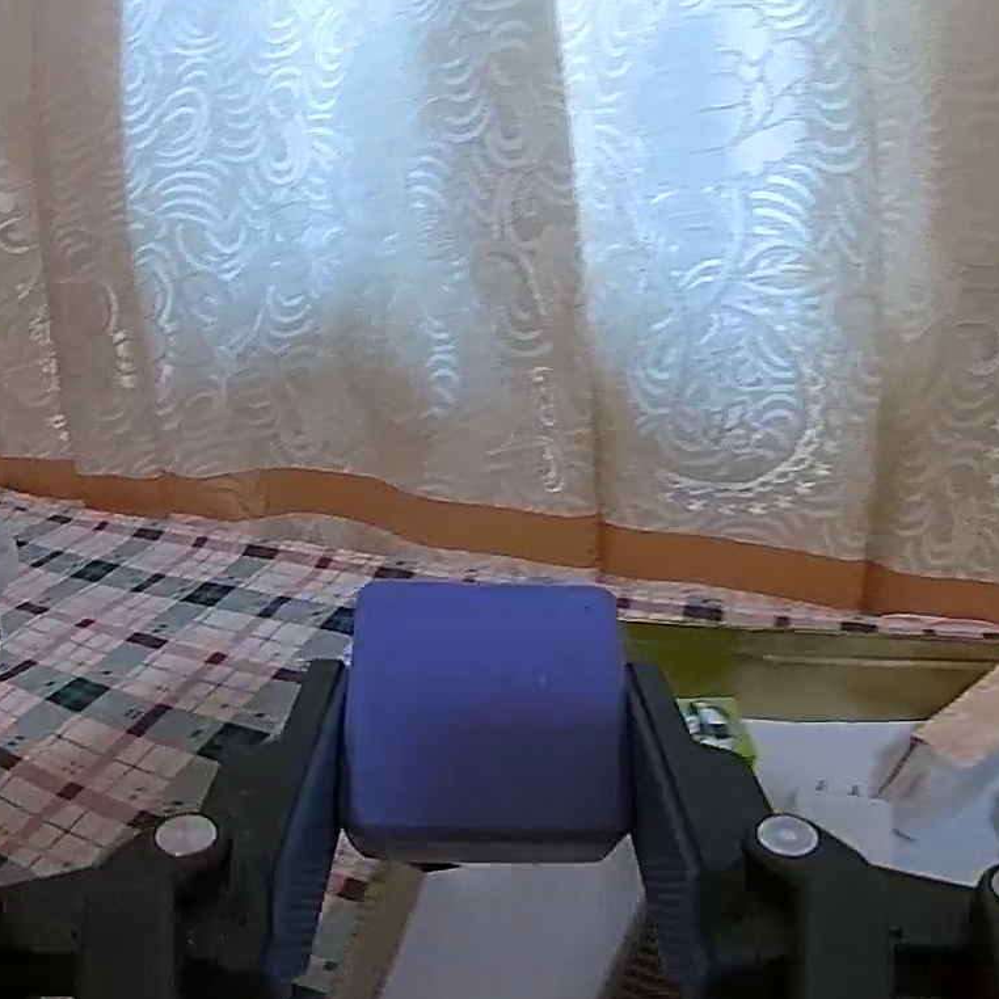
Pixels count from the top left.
The true width of the purple block is 0.038 meters.
The purple block has a depth from the camera of 0.105 meters.
